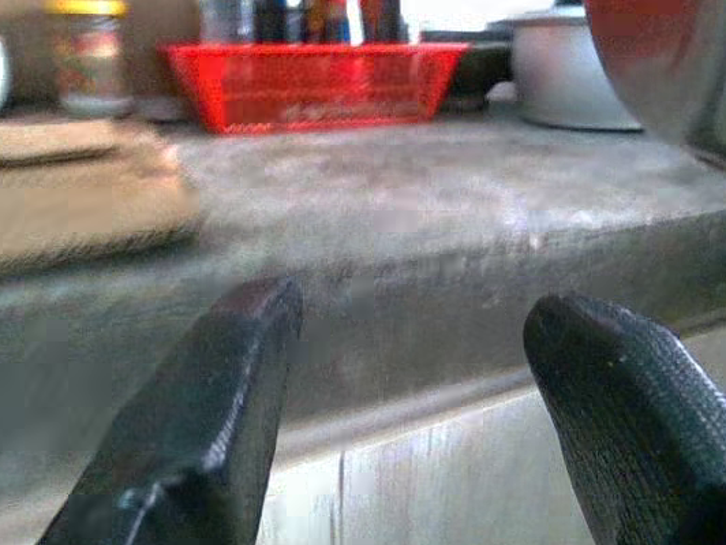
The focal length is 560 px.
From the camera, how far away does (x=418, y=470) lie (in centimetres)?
29.3

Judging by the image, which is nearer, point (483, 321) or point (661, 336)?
point (661, 336)

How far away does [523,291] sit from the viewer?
0.269 meters

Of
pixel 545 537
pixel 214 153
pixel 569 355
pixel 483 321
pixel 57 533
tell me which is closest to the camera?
pixel 57 533

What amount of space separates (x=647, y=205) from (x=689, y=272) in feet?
0.152

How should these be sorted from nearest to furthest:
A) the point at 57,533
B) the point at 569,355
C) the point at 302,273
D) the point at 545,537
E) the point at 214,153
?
the point at 57,533, the point at 569,355, the point at 302,273, the point at 545,537, the point at 214,153

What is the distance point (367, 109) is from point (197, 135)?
17.3 centimetres

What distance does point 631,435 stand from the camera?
66 millimetres

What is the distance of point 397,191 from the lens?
0.346 m

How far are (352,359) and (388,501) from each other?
0.322 feet

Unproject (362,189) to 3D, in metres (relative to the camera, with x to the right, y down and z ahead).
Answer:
(-0.001, -0.053, 0.353)

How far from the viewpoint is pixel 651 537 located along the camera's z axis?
62 mm

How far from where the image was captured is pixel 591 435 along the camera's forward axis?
76 mm

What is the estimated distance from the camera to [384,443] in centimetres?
27.5

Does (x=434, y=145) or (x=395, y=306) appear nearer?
(x=395, y=306)

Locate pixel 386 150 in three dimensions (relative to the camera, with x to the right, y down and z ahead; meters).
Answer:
(0.020, -0.103, 0.466)

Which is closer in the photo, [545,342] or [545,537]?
[545,342]

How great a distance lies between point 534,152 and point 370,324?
0.301 m

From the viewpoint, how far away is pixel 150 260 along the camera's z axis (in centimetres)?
23.3

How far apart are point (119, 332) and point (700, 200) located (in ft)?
1.095

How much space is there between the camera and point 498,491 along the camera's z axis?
1.083 ft

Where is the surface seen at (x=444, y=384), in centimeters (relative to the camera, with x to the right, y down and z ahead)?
(4.0, 5.5, 27.3)

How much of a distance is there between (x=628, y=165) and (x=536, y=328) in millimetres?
380
